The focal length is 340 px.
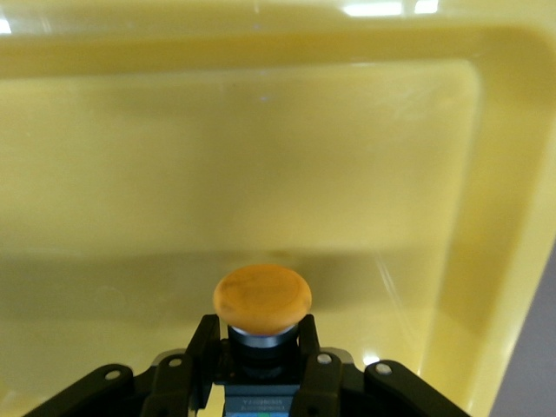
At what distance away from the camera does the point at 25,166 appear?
143mm

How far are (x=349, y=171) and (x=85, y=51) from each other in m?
0.112

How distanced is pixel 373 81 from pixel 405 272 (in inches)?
3.76

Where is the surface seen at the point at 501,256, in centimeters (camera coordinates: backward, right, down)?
(-14.4, 9.6, 2.0)

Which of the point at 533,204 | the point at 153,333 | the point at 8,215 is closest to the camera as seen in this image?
the point at 533,204

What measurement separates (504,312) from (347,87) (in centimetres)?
12.3

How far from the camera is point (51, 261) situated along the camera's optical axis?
16.5 centimetres

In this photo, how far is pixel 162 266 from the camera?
16.7cm

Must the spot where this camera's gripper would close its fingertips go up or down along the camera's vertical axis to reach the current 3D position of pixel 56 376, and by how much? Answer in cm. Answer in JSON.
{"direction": "down", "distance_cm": 4.0}

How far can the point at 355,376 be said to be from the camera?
0.113 metres

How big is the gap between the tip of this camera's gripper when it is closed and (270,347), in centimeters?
3.8

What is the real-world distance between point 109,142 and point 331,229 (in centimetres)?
10.4

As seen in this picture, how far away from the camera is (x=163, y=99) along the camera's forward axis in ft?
0.433

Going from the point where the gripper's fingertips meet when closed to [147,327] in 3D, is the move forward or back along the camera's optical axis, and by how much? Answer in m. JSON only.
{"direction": "forward", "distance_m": 0.020}

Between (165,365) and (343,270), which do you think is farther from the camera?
(343,270)

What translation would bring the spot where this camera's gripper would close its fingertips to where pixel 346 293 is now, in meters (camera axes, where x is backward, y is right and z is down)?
(-0.012, 0.045, -0.016)

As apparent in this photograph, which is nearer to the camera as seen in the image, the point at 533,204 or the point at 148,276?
the point at 533,204

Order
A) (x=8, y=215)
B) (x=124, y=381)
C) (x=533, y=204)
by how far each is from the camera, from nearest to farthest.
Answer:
(x=124, y=381) → (x=533, y=204) → (x=8, y=215)

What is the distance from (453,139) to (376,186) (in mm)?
37

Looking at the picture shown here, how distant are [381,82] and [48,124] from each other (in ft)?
0.443

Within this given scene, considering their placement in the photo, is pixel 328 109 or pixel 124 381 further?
pixel 328 109

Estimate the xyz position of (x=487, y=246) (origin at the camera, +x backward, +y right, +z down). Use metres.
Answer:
(-0.145, 0.090, 0.016)

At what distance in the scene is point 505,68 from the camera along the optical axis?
0.122m

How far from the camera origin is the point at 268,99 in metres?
0.133

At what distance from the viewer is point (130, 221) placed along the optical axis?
0.156 m

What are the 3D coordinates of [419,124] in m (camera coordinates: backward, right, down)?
(-0.138, 0.057, -0.035)

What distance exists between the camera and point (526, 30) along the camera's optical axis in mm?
116
